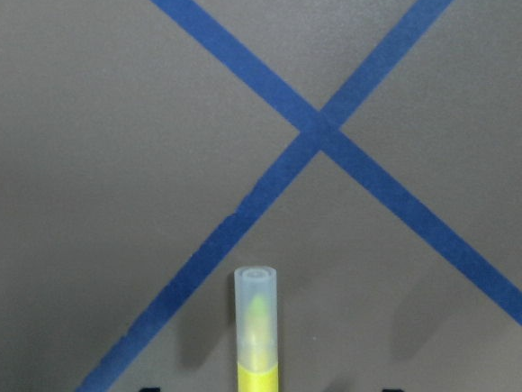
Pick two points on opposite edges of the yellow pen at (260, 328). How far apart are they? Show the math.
Actual size: about 1.5 cm
Edges: (237, 330), (276, 328)
Apparent size = sqrt((276 - 237)^2 + (330 - 328)^2) = 39 px
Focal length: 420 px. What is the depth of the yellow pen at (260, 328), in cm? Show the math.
Distance from the camera = focal length * actual size / apparent size = 420 * 1.5 / 39 = 16.2 cm
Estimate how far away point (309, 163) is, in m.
0.16
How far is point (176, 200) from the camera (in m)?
0.16
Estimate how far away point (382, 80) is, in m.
0.15
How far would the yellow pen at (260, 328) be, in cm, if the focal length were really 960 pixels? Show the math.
Distance from the camera = focal length * actual size / apparent size = 960 * 1.5 / 39 = 36.9 cm
